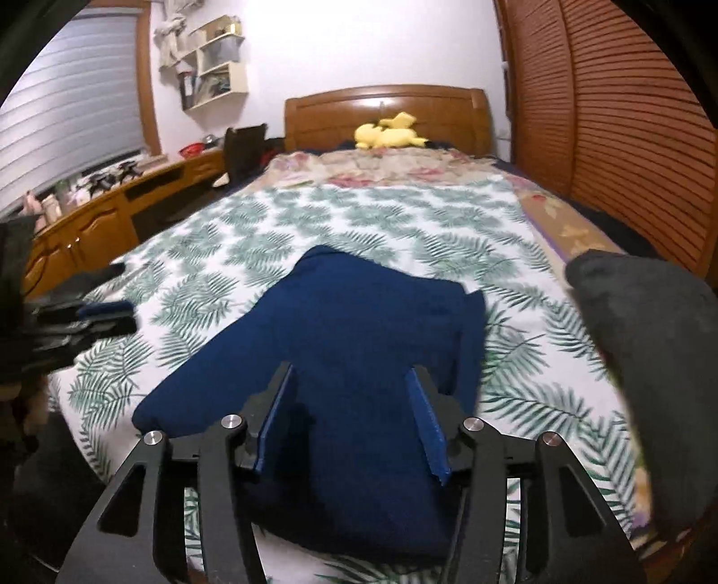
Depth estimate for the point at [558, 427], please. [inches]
6.4 in.
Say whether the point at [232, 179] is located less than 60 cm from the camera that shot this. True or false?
False.
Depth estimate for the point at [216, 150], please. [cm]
166.5 cm.
